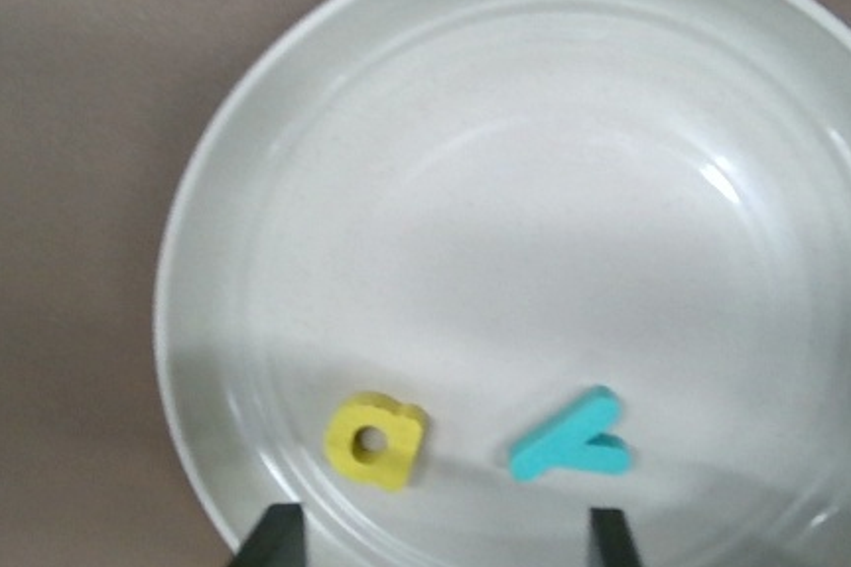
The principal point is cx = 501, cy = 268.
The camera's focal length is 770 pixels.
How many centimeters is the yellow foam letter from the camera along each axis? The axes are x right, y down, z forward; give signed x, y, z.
[-3.3, 4.7, 21.0]
